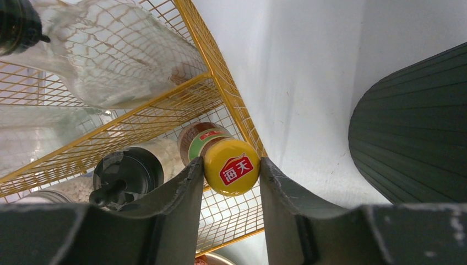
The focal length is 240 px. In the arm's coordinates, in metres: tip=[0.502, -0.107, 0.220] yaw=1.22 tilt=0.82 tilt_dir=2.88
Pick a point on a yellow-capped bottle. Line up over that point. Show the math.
Yellow-capped bottle: at (232, 159)
Spot straight below the gripper: (232, 163)
Gap right in the picture ≈ 0.002 m
Gap up in the picture ≈ 0.005 m
Picture right, in the arm's axes = (cos(yaw), sin(yaw)) = (cos(1.22), sin(1.22)) = (0.344, 0.939)
Picture up, in the arm's axes = (-sin(yaw), cos(yaw)) = (-0.939, 0.344)
Move = gap right · picture right + gap up · picture up = 0.002 · (0.344, 0.939) + 0.005 · (-0.939, 0.344) = (-0.004, 0.004) m
Goal = tip + move = (0.502, -0.107) + (-0.004, 0.004) = (0.498, -0.103) m
Length of the move = √((-0.004)² + 0.004²) = 0.006 m
Lined up already (within 0.02 m)? 0.006 < 0.02, so yes
